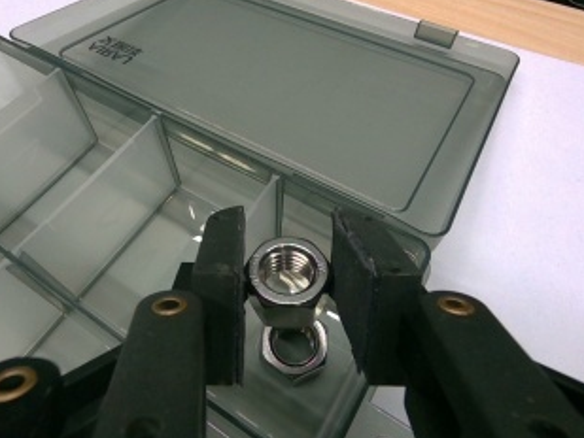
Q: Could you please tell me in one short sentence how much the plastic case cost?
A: I can't tell the price of the case from the photo.
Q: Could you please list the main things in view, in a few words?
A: Two metal nuts, a clear compartment box, black gripper jaws
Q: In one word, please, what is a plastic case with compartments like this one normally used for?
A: Storage
Q: Now determine: the spot at 460,89 or the spot at 259,170, which is farther from the camera?
A: Measured from the camera, the farther of the spot at 460,89 and the spot at 259,170 is the spot at 460,89.
Q: Camera distance of the spot at 571,95?
A: The estimated depth of the spot at 571,95 from the camera is 0.210 meters.
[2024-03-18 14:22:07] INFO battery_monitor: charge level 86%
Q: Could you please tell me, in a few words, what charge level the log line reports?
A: 86%
Q: the depth at the divider at 137,202?
A: The estimated depth of the divider at 137,202 from the camera is 0.148 meters.
Q: distance from the spot at 133,418 to the divider at 137,202?
A: Taking depth into account, the spot at 133,418 and the divider at 137,202 are 0.114 meters apart.
